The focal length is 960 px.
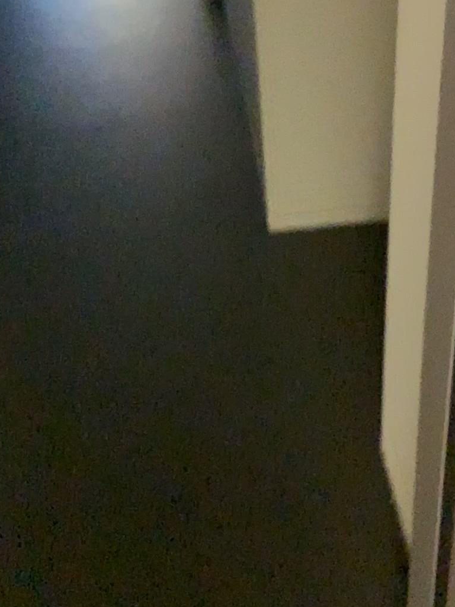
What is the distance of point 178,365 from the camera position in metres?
1.97

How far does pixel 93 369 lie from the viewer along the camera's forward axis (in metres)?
2.00

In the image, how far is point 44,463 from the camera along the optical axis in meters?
1.79

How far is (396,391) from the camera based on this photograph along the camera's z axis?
130 cm

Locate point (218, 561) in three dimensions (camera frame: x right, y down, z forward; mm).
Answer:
(-14, 415, 1594)

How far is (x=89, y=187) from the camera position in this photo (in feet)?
8.55

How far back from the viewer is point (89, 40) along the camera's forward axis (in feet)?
11.5

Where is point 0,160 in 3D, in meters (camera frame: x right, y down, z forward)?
(-0.65, -0.41, 2.75)

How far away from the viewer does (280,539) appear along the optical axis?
162cm

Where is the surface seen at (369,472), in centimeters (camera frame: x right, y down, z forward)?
(25, 30, 171)

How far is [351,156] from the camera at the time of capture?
2.27 m

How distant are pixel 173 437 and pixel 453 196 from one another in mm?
1060

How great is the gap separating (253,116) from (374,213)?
0.40 meters

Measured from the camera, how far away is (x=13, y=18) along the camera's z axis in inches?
146
